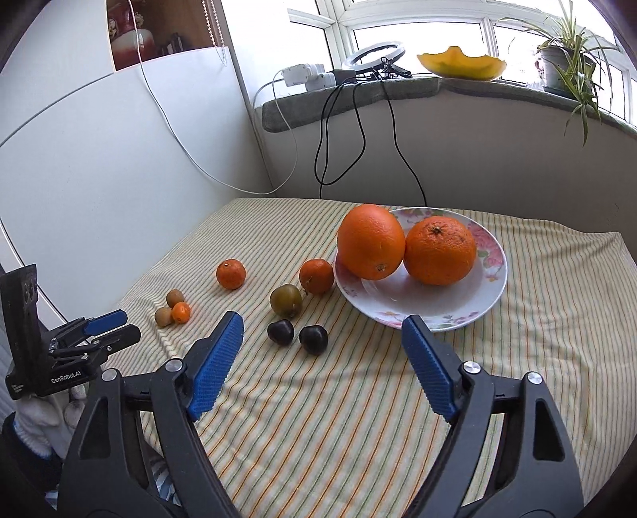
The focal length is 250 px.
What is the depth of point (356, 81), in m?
0.482
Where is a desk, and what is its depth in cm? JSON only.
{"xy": [358, 418], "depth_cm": 14.7}
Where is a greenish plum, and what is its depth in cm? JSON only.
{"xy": [286, 299], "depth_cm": 23.5}
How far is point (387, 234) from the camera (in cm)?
20.0
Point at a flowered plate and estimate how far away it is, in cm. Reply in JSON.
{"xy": [492, 296], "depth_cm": 16.7}
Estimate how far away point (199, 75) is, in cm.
39.7
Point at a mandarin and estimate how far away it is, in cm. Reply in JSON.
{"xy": [317, 275], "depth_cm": 24.6}
